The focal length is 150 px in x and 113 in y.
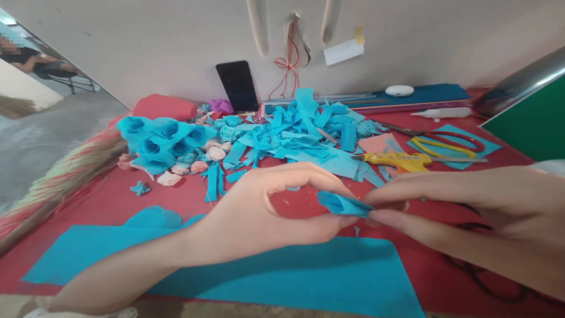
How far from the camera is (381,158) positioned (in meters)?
0.293

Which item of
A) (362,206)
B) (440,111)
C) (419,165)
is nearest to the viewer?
(362,206)

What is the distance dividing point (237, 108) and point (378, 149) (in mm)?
378

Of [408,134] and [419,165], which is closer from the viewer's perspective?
[419,165]

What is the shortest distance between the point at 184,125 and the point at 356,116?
1.206 feet

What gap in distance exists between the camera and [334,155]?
317 millimetres

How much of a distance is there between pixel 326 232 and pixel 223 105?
44.9 centimetres

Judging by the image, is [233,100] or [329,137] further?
[233,100]

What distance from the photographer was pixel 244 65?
1.102ft

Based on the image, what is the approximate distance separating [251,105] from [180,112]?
18.2cm

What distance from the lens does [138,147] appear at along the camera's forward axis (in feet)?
0.824

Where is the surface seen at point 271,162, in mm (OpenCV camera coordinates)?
(-24, 9, 327)

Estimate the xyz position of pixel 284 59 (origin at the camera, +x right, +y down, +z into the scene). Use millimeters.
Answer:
(4, -298, 334)

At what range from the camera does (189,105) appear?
35.2 cm

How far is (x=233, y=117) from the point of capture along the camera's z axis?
360 mm

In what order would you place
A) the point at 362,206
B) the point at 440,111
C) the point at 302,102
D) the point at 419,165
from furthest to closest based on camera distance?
the point at 440,111, the point at 302,102, the point at 419,165, the point at 362,206

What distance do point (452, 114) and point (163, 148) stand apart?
62.6 centimetres

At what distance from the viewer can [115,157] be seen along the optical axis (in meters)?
0.328

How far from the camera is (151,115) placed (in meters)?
0.321

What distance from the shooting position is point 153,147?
0.261 metres

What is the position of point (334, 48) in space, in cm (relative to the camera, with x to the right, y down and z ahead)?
(10.7, -30.6, 31.5)

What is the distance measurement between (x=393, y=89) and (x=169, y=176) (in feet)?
1.959
